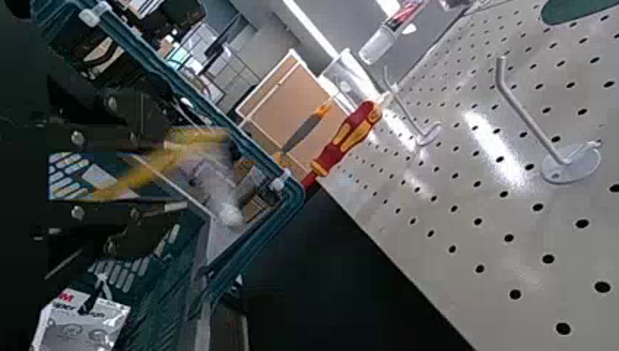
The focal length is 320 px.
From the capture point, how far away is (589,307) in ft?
0.530

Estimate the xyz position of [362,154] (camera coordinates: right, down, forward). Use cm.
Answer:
(7.6, -3.1, 50.3)

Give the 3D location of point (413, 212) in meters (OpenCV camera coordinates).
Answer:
(0.097, 0.038, 0.310)

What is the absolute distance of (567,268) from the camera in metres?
0.180

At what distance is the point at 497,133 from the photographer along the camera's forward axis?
297 millimetres

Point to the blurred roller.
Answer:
(140, 173)

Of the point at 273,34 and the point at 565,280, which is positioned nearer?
the point at 565,280

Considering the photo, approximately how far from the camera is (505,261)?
20.9 centimetres

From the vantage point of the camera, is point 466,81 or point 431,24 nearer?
point 466,81

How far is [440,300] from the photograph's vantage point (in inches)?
8.87

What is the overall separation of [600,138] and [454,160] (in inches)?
4.57

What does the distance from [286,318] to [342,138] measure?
0.273 meters

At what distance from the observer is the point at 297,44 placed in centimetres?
453.9

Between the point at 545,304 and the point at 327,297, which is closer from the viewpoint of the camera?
the point at 545,304

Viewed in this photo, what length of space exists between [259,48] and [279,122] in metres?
1.610

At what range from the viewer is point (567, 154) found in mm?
228

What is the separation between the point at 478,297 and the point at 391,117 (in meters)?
0.353

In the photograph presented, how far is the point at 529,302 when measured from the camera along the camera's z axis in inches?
7.20
